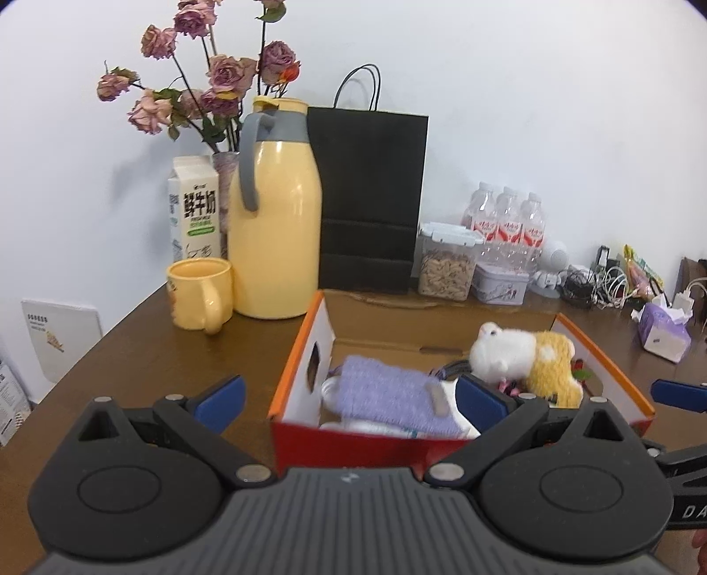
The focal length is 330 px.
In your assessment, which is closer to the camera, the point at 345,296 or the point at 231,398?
the point at 231,398

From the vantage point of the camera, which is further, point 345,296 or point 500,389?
point 345,296

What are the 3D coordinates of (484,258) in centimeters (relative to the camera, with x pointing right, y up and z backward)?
(28.5, 8.0, -66.2)

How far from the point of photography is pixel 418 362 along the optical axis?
39.8cm

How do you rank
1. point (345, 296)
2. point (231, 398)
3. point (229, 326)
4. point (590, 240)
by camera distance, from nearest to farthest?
point (231, 398), point (345, 296), point (229, 326), point (590, 240)

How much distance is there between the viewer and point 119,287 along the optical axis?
721 millimetres

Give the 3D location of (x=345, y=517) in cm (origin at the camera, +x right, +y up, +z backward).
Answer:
(-0.1, -3.8, -4.7)

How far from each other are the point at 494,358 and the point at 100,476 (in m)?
0.32

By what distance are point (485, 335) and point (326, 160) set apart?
40.2cm

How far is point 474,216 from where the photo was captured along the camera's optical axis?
0.66 meters

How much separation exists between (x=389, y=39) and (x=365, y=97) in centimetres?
15.3

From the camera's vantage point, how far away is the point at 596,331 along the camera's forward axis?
526 millimetres

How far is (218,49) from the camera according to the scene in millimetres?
528

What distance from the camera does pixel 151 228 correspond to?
670mm

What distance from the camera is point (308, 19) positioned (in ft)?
1.69

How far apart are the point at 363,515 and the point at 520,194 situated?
778 millimetres

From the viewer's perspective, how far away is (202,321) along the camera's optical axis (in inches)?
16.33

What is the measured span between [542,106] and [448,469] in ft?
2.72

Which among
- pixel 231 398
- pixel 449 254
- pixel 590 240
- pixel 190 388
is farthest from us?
pixel 590 240

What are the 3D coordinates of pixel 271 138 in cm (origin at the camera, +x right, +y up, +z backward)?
(-10.7, 21.1, -40.2)

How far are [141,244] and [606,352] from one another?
3.318 ft

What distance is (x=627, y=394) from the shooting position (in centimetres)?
23.2
